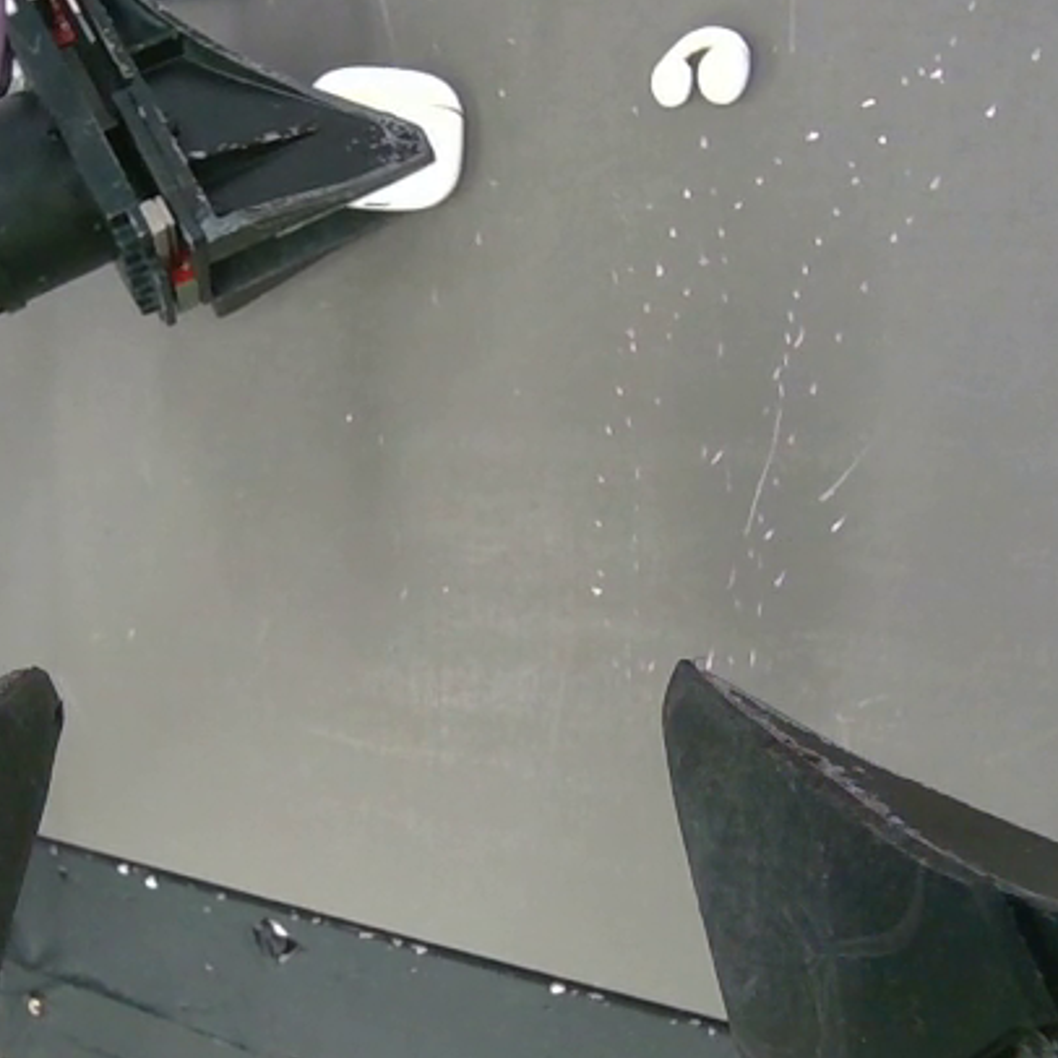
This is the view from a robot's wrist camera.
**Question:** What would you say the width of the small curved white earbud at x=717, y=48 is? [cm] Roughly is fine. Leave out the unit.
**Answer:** 3

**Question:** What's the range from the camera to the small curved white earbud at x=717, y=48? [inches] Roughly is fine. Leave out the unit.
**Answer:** 12

